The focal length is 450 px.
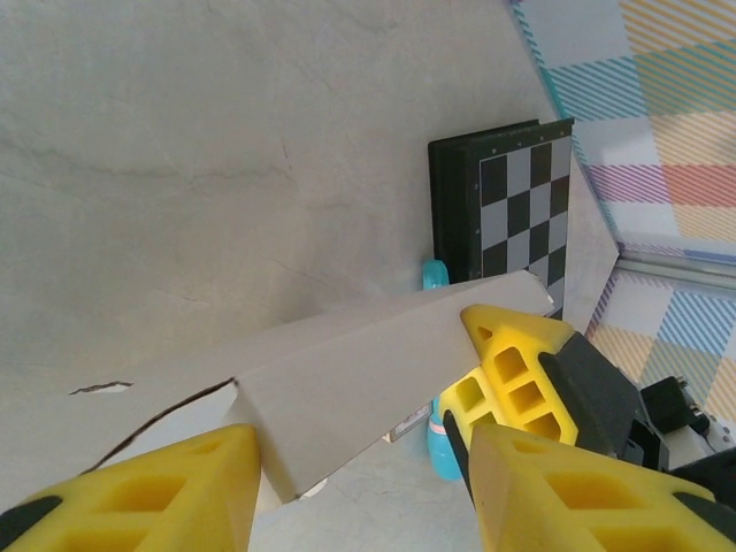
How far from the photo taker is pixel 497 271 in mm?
434

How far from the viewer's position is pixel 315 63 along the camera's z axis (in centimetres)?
30.6

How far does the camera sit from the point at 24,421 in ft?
0.774

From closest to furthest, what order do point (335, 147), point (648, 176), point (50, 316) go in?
point (50, 316) → point (335, 147) → point (648, 176)

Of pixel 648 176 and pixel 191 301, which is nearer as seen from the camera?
pixel 191 301

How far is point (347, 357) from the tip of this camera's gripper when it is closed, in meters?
0.028

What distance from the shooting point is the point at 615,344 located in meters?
0.756

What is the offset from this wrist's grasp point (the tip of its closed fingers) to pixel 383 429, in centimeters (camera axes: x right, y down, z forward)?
(0.5, 0.2, 1.7)

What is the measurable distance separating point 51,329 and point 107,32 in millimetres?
156

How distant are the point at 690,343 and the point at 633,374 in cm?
9.5

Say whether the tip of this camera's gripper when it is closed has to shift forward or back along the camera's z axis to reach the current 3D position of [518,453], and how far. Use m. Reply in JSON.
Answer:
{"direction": "back", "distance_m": 0.019}

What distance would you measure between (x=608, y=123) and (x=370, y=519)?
1.712 feet

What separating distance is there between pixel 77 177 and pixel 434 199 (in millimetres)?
279

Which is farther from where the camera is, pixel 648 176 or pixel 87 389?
pixel 648 176

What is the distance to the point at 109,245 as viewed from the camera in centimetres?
24.7

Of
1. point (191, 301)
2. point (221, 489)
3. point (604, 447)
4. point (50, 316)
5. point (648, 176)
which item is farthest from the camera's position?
point (648, 176)

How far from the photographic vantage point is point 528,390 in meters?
0.148

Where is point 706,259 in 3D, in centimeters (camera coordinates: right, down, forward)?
(53.7, -2.8, 69.5)

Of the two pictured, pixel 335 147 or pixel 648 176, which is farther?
pixel 648 176

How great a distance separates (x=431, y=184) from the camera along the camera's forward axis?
0.406m

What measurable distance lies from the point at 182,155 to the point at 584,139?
1.698 feet

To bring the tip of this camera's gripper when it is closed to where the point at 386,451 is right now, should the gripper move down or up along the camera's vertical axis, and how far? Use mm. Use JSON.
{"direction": "down", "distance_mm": 137}

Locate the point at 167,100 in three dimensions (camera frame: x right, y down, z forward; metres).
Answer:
(-0.109, -0.099, 0.251)

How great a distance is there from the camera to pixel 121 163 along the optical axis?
0.242 m

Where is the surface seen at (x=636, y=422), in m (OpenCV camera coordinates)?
(0.098, 0.051, 0.159)

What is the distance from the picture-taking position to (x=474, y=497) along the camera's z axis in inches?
3.56
